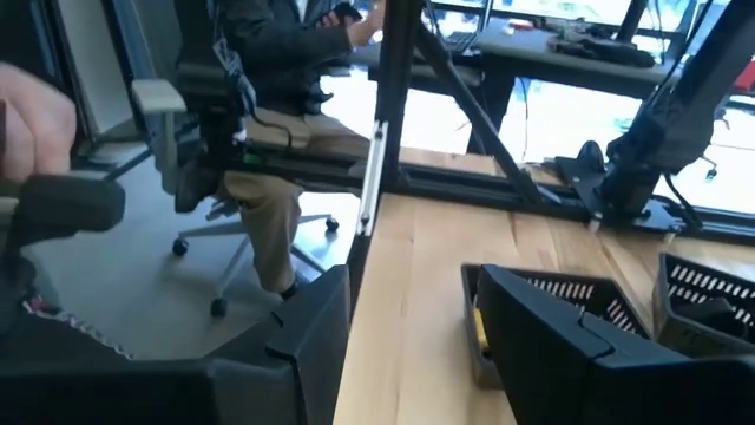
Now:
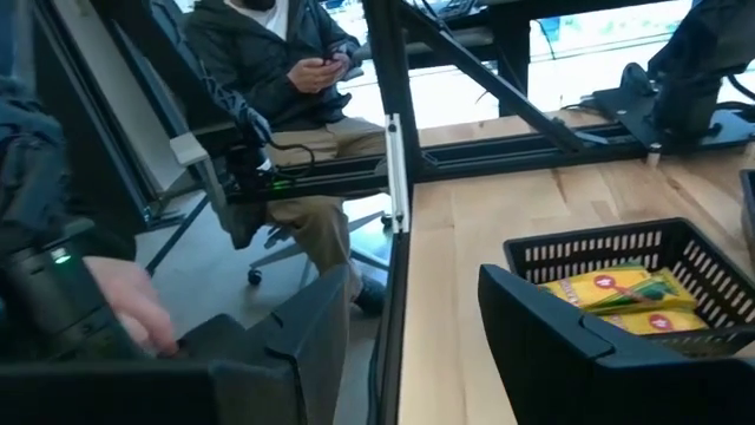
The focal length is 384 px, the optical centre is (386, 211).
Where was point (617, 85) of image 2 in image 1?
[574, 156]
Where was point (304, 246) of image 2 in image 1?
[250, 227]
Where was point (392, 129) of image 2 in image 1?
[378, 136]
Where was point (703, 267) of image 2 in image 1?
[620, 324]
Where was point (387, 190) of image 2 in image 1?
[358, 192]
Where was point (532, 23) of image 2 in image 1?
[516, 79]
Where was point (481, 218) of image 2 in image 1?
[440, 240]
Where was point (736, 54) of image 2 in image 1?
[676, 157]
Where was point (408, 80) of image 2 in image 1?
[406, 96]
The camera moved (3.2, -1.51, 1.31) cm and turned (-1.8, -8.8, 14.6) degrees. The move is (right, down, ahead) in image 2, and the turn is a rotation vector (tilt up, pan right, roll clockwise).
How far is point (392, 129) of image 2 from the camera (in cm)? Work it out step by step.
Same point in image 1: (378, 136)
Lens distortion: small
Without the rotation = (378, 136) rotated by (1.8, 8.8, -14.6) degrees = (416, 120)
Shift in x = 416 - 392 = 24 px
Pixels from centre = 416 - 386 = 30 px
Depth = (focal length * move right - pixels from centre * move ahead) / shift = (384 * 3.2 - 30 * 1.31) / 24 = (1228.8 - 39.3) / 24 = 1189.5 / 24 = 49.6 cm
